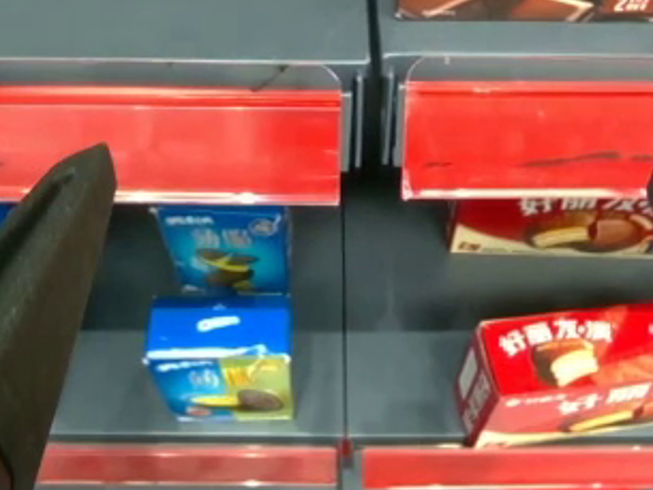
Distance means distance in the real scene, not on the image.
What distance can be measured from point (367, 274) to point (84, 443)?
279mm

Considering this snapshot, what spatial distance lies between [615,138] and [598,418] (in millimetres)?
374

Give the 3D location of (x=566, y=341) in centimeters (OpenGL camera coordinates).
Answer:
(17.0, -6.8, -49.8)

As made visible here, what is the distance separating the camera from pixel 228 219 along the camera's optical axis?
0.55m

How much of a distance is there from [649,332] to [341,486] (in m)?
0.28

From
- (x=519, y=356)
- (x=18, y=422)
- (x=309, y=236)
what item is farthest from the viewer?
(x=309, y=236)

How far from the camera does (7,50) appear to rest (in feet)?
0.74

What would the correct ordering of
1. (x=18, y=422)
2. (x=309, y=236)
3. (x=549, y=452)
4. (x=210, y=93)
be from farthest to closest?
(x=309, y=236), (x=549, y=452), (x=210, y=93), (x=18, y=422)

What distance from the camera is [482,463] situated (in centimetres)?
58.6

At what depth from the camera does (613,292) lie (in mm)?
636

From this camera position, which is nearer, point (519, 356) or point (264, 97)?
point (264, 97)

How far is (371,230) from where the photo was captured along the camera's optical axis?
0.67m

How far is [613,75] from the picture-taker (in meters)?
0.22

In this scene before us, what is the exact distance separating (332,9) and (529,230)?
0.44 meters

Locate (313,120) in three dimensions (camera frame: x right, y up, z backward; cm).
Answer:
(-0.4, 4.0, -22.3)

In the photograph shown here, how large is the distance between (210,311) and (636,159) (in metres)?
0.34

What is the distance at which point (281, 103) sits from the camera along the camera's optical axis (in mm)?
219

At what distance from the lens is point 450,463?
586 mm

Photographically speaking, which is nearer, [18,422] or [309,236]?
[18,422]

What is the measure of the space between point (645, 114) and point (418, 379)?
16.41 inches

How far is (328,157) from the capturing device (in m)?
0.23

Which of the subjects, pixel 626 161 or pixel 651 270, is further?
pixel 651 270

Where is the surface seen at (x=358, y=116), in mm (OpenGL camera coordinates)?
(11, 43, -229)
